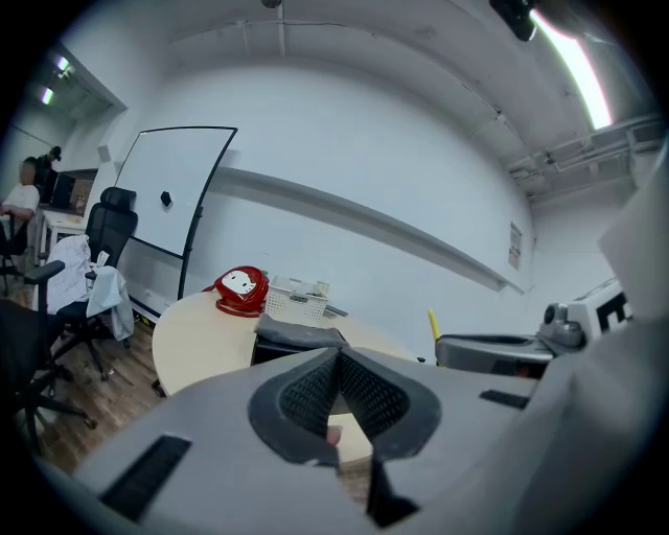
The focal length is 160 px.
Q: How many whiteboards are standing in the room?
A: There is one whiteboard.
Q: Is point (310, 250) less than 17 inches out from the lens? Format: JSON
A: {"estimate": false}
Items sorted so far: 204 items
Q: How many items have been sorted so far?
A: 204 items
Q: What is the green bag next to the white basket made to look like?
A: The item beside the basket is red and white, not green.
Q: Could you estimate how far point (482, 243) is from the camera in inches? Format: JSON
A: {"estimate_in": 46.8}
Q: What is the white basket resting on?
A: It is on a light-coloured table with a rounded edge.
